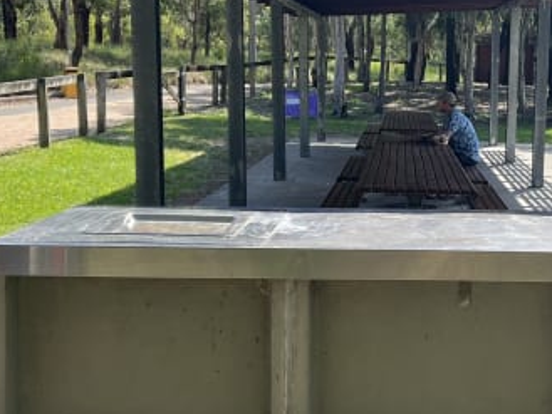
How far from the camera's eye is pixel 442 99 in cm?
1289

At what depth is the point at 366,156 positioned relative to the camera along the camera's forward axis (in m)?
11.5

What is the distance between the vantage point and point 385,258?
3.38m

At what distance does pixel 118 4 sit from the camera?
165 feet

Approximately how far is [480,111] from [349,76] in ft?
79.2

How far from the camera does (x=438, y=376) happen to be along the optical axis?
365 centimetres

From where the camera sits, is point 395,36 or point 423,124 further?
point 395,36

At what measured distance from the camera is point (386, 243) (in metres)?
3.48

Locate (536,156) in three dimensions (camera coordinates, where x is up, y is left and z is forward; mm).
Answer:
(715, -3677, 13073)

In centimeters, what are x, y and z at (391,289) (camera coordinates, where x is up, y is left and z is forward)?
(-32, -45, 364)

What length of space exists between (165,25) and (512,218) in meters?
63.3

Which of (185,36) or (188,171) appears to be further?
(185,36)

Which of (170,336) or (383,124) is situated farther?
(383,124)

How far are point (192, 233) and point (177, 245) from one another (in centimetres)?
30

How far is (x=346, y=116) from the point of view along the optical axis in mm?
29403

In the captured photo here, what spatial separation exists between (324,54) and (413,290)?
17447 millimetres

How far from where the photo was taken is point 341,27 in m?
27.0

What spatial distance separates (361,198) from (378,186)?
0.23 meters

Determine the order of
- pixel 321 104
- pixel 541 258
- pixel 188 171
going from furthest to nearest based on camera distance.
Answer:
1. pixel 321 104
2. pixel 188 171
3. pixel 541 258

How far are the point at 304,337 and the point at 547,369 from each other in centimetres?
96

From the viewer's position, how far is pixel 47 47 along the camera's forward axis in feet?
144

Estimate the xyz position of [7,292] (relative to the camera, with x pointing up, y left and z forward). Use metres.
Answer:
(-0.32, 1.00, 3.79)

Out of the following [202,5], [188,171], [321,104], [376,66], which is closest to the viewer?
[188,171]
